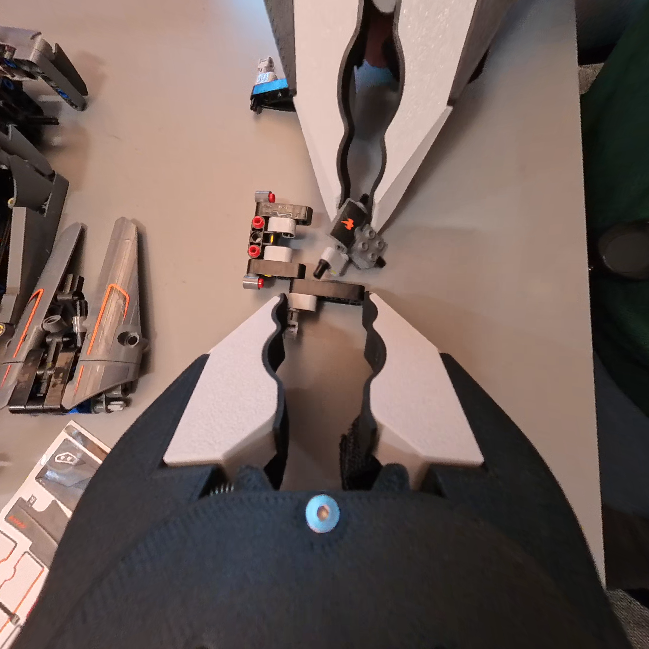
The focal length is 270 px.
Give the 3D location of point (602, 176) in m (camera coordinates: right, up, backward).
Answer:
(0.165, 0.088, -0.162)

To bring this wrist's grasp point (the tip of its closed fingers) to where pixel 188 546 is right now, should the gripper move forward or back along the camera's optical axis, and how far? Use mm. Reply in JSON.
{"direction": "back", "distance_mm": 106}

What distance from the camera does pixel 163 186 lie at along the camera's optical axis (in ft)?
0.561

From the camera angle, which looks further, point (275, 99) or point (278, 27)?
point (275, 99)

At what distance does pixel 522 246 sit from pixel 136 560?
0.661ft

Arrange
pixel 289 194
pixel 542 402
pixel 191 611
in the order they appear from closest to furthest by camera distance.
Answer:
pixel 191 611 < pixel 542 402 < pixel 289 194

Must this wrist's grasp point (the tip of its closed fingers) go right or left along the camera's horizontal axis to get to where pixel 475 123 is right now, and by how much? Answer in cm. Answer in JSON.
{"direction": "right", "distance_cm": 9.6}

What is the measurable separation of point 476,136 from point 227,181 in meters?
0.159

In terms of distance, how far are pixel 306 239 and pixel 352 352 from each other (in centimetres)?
7.2

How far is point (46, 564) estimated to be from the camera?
13.2 centimetres

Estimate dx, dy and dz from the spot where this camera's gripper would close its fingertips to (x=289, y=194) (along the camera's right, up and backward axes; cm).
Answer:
(-2.2, 6.5, -1.6)

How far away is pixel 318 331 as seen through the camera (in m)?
0.151

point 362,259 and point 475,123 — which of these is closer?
point 362,259

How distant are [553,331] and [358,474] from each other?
129 mm

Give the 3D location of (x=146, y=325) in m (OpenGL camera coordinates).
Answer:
(-0.101, -0.001, -0.154)

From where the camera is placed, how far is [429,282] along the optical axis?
0.155 m

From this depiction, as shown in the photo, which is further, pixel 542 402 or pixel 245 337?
pixel 542 402

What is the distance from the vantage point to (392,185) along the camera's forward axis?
12.7 cm

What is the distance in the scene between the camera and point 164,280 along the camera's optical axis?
0.522 feet

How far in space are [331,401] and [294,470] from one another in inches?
1.53

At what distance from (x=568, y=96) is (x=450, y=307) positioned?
16.4 centimetres

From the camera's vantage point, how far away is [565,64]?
0.180 meters

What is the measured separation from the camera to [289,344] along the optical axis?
150 mm

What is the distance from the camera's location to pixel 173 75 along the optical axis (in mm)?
187

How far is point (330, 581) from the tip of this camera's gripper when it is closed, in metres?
0.123

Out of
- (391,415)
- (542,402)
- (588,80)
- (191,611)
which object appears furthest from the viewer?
(588,80)

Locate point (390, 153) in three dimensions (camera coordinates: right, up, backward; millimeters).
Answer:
(29, 75, -120)
